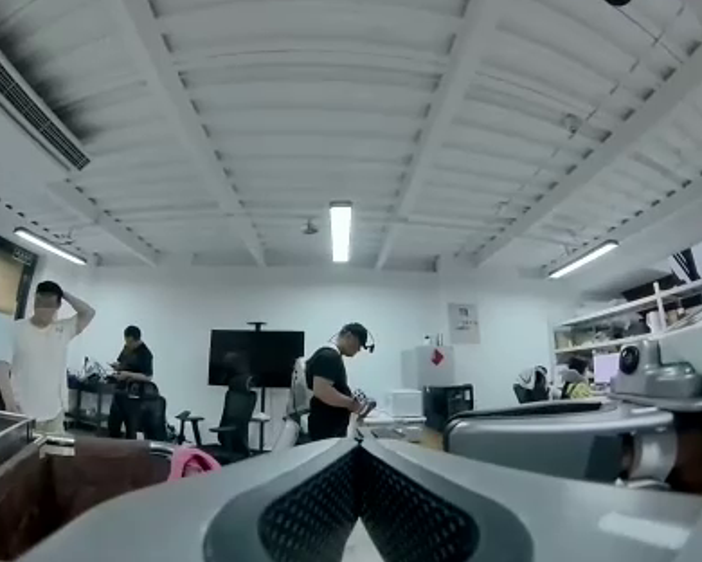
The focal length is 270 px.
Tell me the distance from the viewpoint to the point at (207, 341). Give it in feet. Return JSON.
Answer: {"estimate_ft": 10.8}
How far away from the viewer does the point at (497, 143) sit, in feet? Return JSON.
Answer: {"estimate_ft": 6.8}
So how far away from us is the point at (427, 231) in this picture, in feet? Return JSON.
Answer: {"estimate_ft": 10.8}
The point at (522, 355) — depth, in feet? Return JSON.
Answer: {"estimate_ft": 11.2}
Range to the point at (373, 303), in feet? Return JSON.
Answer: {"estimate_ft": 12.1}
Could you estimate how far the point at (558, 310) is from the camera, in feet? Return JSON.
Answer: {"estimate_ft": 12.2}
Would you say the point at (211, 422) sits under 4ft away from the camera? Return JSON.
Answer: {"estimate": false}
Could you work out the distance between the point at (497, 143) and the point at (373, 303), in feet? Return JSON.
Answer: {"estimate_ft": 7.9}
